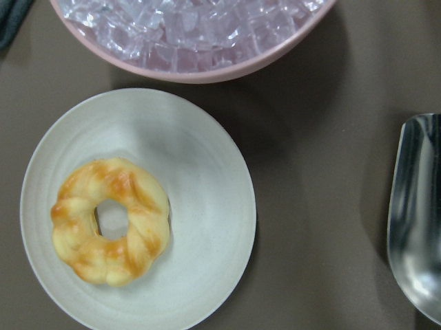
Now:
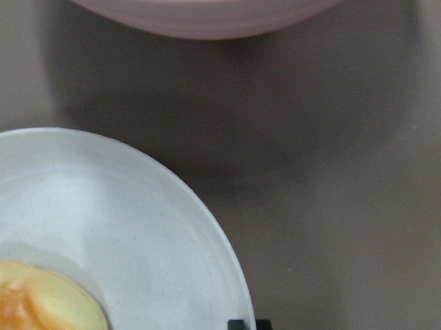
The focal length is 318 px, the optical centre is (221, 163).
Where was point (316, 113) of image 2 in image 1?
[281, 121]
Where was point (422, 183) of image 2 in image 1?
[347, 167]
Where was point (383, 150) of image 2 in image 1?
[322, 146]
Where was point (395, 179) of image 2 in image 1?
[329, 164]
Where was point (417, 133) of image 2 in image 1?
[345, 135]
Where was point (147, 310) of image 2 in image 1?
[175, 236]
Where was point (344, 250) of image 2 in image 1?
[295, 207]
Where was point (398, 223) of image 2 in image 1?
[330, 192]
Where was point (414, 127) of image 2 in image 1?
[343, 131]
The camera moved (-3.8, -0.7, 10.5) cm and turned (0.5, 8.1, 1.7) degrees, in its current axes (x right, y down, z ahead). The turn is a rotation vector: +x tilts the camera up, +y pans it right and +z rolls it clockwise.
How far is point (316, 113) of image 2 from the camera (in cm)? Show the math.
Same point in image 1: (281, 121)
Lens distortion: small
Without the rotation = (281, 121) rotated by (-0.5, -8.1, -1.7) degrees = (234, 123)
Parallax in x = 234 - 316 = -82 px
Pixels from centre = 234 - 221 = 13 px
Depth = (focal length * move right - pixels from centre * move ahead) / parallax = (318 * (-3.8) - 13 * 10.5) / (-82) = (-1208.4 - 136.5) / (-82) = -1344.9 / (-82) = 16.4 cm
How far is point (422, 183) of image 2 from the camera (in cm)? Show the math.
Same point in image 1: (347, 167)
Lens distortion: small
Without the rotation = (347, 167) rotated by (-0.5, -8.1, -1.7) degrees = (298, 167)
Parallax in x = 298 - 422 = -124 px
Pixels from centre = 298 - 221 = 77 px
Depth = (focal length * move right - pixels from centre * move ahead) / parallax = (318 * (-3.8) - 77 * 10.5) / (-124) = (-1208.4 - 808.5) / (-124) = -2016.9 / (-124) = 16.3 cm
